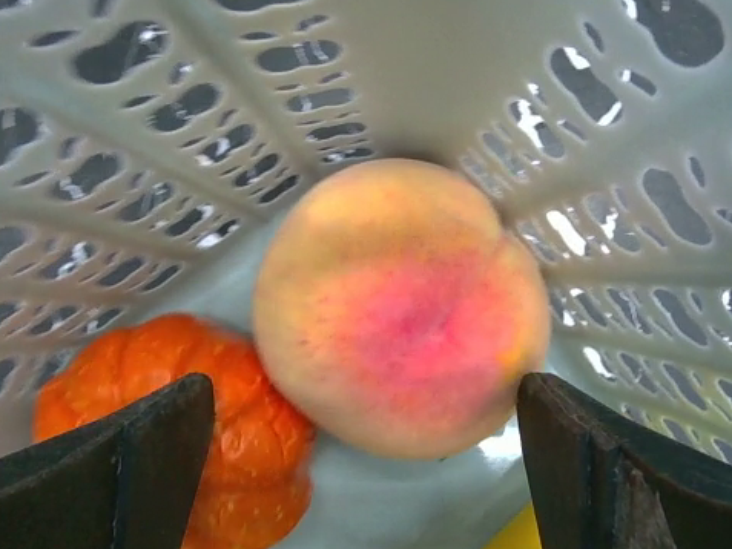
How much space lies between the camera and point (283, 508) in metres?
0.161

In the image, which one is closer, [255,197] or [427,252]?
[427,252]

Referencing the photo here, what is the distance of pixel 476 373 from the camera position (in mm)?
142

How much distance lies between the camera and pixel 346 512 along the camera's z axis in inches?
7.90

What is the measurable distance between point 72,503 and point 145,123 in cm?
6.3

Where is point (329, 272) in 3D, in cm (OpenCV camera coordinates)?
(-0.9, 0.0, 14.4)

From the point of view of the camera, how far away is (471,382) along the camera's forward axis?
14.2 centimetres

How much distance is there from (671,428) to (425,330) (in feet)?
0.231

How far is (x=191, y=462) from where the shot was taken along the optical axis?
0.132 meters

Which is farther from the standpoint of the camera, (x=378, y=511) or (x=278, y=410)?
(x=378, y=511)

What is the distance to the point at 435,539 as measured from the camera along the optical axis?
7.85 inches

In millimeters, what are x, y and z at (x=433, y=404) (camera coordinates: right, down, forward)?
(16, 31, 142)

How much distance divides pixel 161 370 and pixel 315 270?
0.050m

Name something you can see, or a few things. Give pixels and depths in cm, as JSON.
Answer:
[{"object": "peach", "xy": [398, 302], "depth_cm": 14.1}, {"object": "orange fruit", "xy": [221, 434], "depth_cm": 15.3}]

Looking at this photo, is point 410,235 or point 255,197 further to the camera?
point 255,197

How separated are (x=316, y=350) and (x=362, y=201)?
37mm

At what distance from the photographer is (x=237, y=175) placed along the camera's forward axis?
0.146 metres

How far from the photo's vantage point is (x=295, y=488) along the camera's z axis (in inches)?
6.50
